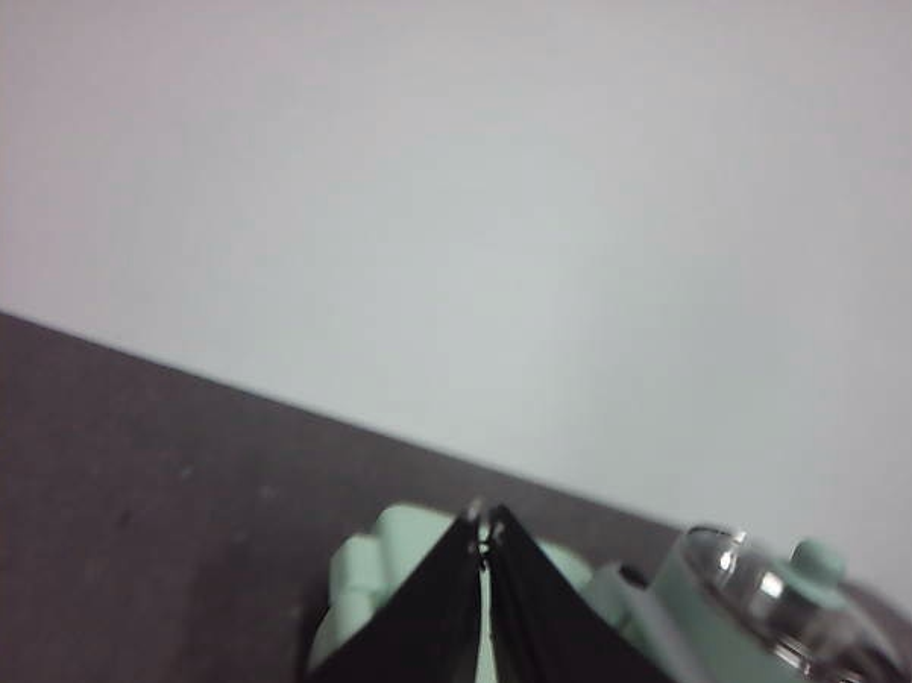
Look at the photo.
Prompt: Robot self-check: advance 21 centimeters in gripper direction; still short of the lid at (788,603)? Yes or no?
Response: yes

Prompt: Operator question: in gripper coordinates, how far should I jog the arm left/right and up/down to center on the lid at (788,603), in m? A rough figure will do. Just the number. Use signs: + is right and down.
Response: (+0.20, +0.23)

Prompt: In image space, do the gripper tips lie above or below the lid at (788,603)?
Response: above

